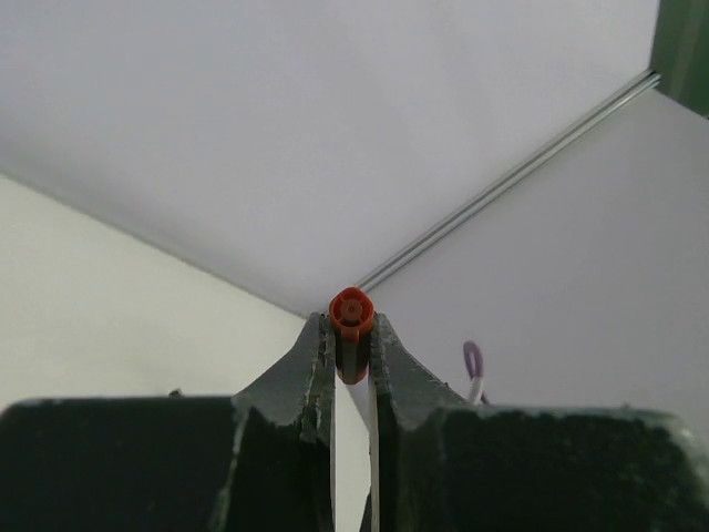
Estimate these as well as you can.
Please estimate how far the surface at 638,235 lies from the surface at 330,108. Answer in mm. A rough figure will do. roughly 642 mm
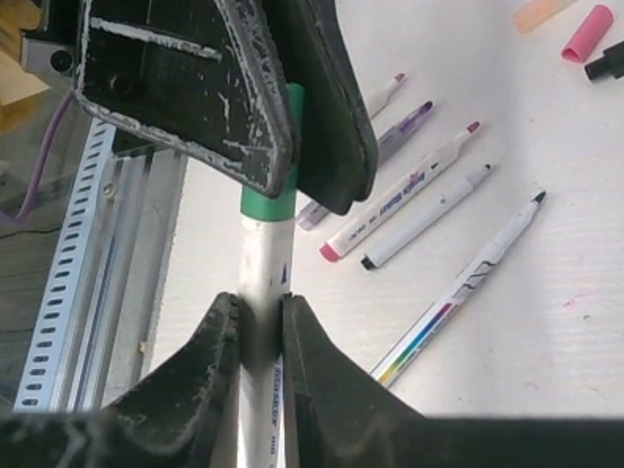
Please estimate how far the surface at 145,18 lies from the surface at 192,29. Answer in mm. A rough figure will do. roughly 27 mm
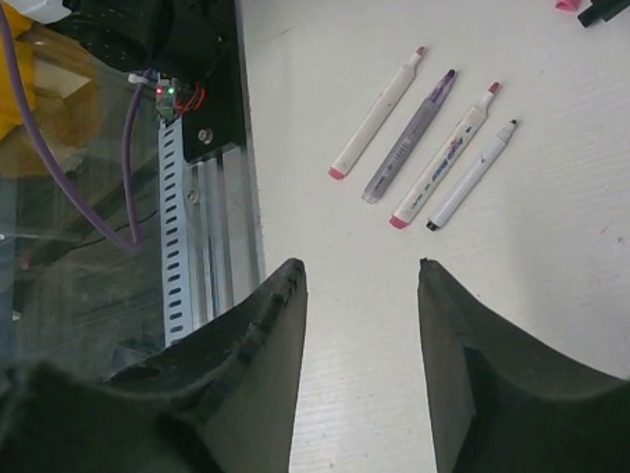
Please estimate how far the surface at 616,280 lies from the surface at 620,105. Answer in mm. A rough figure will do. roughly 98 mm
